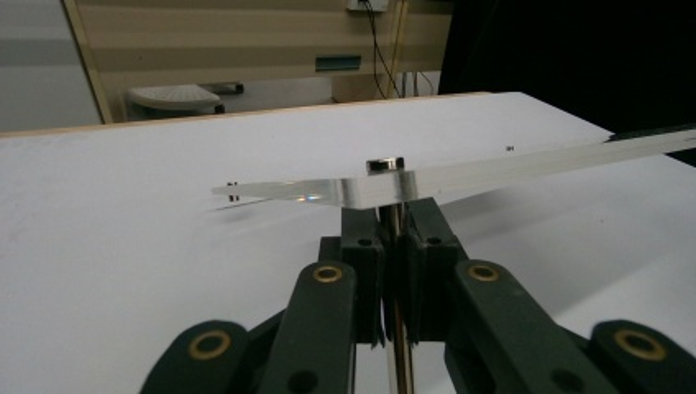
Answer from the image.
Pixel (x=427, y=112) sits 50.0 centimetres from the camera.
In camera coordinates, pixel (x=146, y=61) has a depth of 118.9 centimetres.
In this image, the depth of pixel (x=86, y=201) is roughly 27.7 centimetres.
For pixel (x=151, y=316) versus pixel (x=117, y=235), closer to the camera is pixel (x=151, y=316).
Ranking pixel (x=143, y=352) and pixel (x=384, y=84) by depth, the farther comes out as pixel (x=384, y=84).
